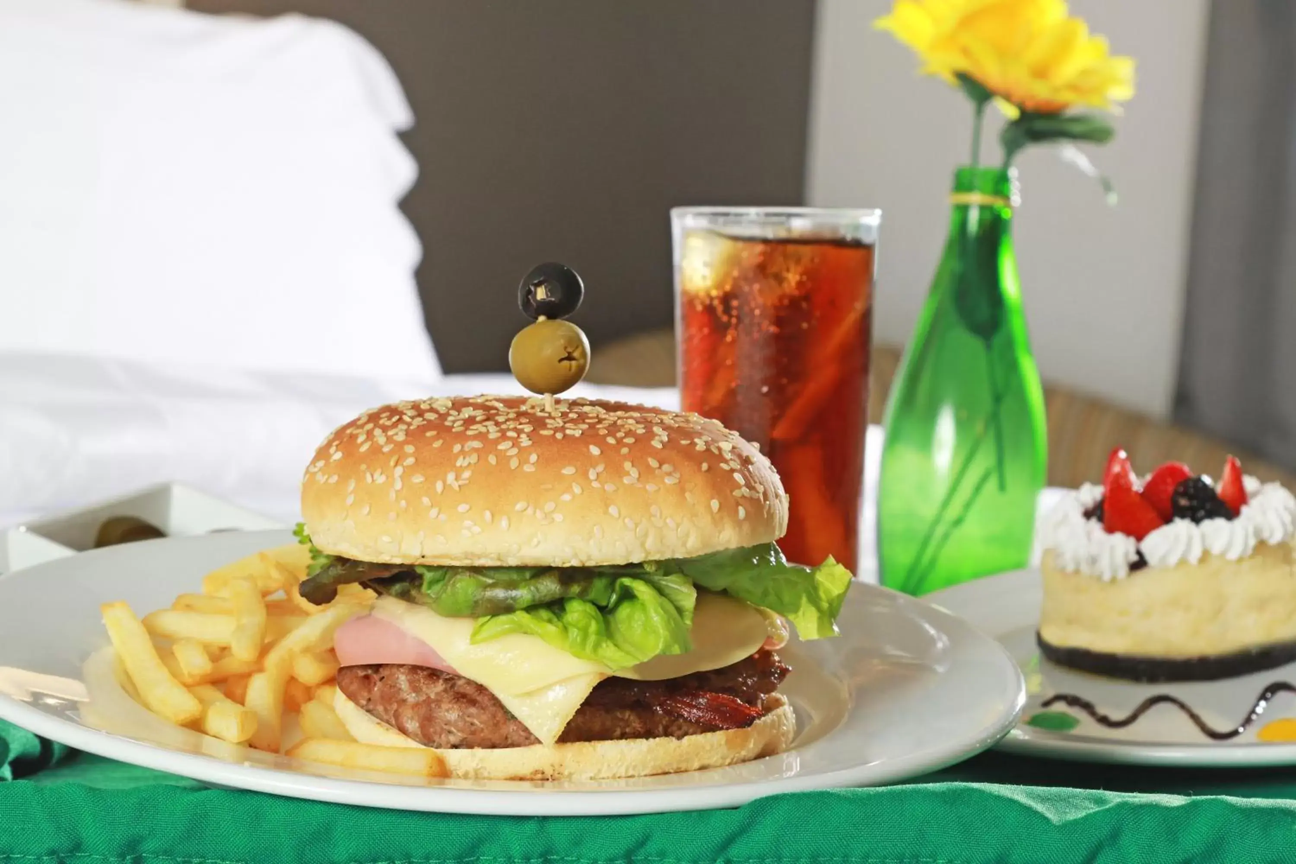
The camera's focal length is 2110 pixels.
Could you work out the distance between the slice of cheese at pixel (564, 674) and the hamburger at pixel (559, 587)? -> about 2.1 cm
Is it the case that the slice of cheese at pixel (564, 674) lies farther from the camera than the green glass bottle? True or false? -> false
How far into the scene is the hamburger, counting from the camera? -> about 50.5 cm
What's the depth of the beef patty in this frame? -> about 50.6 cm
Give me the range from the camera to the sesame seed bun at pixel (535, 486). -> about 50.0 cm
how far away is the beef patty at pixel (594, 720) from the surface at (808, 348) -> about 17.7 cm
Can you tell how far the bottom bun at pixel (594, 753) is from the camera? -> about 50.4 cm
